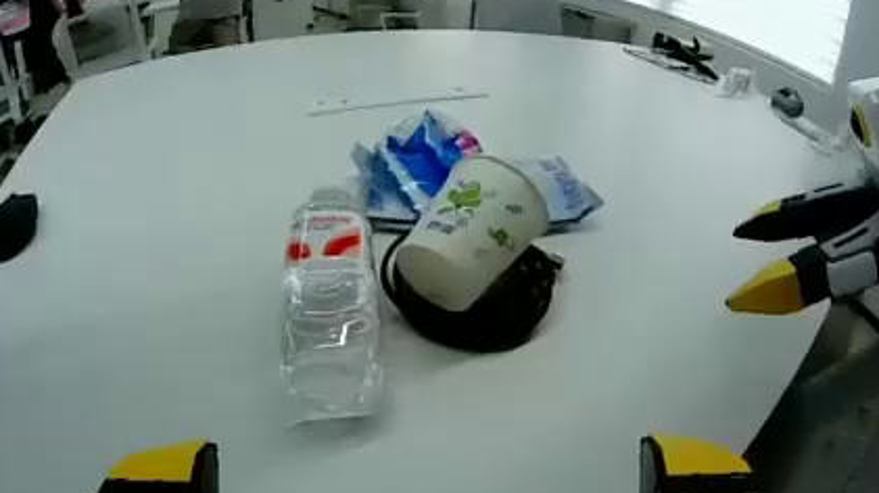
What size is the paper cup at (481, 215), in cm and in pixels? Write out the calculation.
Physical size: about 9.7 cm
Edges: (412, 287), (523, 173)
Size in pixels = sqrt((523 - 412)^2 + (287 - 173)^2) = 159 px
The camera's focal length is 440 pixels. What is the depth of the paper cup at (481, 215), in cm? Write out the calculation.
Depth = focal length * physical size / size in pixels = 440 * 9.7 / 159 = 26.8 cm
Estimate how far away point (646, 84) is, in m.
0.947
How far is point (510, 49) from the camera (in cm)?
103.4
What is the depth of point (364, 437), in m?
0.208
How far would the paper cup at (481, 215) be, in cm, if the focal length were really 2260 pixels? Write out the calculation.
Depth = focal length * physical size / size in pixels = 2260 * 9.7 / 159 = 137.9 cm
